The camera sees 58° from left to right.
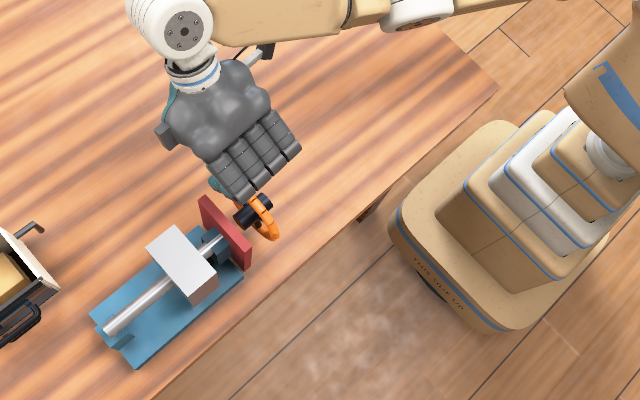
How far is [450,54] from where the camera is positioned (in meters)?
1.127

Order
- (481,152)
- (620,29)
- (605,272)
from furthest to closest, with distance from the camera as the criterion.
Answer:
(620,29)
(605,272)
(481,152)

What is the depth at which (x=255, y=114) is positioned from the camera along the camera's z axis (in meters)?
0.704

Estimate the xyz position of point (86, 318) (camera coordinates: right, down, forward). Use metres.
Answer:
(-0.359, 0.182, 0.893)

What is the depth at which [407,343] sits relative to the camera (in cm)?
174.4

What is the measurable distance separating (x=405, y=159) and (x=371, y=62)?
0.203 m

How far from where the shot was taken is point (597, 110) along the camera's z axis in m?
1.011

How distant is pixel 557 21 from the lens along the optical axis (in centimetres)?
218.9

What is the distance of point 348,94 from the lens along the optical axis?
1.072 m

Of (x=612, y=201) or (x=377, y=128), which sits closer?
(x=377, y=128)

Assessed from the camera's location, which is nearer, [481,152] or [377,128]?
[377,128]

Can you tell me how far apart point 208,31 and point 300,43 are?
504 mm

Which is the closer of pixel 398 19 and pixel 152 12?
pixel 152 12

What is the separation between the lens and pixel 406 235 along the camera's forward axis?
5.530 ft

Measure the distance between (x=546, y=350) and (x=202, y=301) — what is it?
129.5cm

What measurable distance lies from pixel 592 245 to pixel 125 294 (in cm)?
108.6

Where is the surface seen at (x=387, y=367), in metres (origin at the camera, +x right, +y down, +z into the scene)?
(0.200, 0.495, 1.715)

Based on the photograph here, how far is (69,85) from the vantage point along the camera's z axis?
3.304 feet

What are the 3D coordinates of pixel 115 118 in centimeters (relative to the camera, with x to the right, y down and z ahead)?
(-35.2, -14.0, 99.9)

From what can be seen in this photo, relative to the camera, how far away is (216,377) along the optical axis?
1646mm

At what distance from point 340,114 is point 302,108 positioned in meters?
0.070

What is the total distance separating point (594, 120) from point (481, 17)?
1.247 m

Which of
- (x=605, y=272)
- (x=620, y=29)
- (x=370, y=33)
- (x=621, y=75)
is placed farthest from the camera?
(x=620, y=29)
